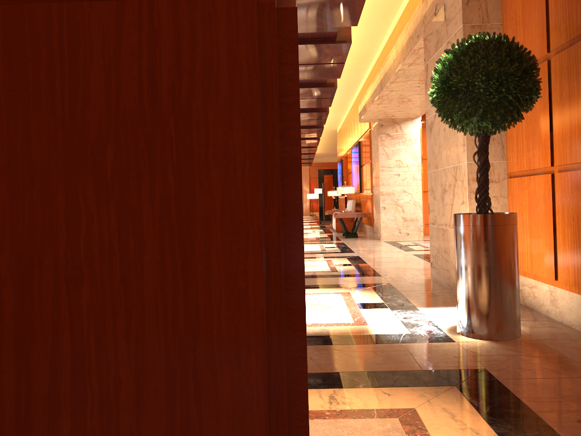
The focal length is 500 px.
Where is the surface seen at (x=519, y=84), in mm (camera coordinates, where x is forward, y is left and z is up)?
(3009, -1370, 679)

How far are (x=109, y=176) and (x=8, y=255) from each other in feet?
0.48

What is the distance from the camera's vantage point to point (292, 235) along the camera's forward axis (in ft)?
1.98

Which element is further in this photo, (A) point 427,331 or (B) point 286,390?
(A) point 427,331

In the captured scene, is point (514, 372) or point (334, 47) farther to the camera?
point (334, 47)

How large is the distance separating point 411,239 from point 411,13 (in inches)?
206

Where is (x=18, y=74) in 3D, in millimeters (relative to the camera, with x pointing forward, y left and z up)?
(573, 310, 140)

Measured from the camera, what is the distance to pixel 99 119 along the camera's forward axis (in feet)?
1.87

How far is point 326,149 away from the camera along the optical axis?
3101 centimetres

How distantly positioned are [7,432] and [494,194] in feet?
14.1

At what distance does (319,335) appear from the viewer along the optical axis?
3.35 metres

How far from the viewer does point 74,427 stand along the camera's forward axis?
57 cm

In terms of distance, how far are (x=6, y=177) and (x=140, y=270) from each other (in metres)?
0.19

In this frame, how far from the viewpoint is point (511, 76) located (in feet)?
9.86

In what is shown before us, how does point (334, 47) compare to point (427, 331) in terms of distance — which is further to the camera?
point (334, 47)

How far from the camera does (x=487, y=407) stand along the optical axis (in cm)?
212

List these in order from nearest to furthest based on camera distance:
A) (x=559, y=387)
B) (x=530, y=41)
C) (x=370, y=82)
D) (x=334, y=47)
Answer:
(x=559, y=387) → (x=530, y=41) → (x=334, y=47) → (x=370, y=82)

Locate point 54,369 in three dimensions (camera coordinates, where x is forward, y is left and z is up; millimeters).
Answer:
(568, 266, -194)

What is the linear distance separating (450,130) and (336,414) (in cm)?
336

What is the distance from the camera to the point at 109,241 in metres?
0.57

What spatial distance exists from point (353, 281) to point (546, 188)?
2.47 m

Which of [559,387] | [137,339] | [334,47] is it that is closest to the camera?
[137,339]

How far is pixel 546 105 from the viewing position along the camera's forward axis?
11.7 feet
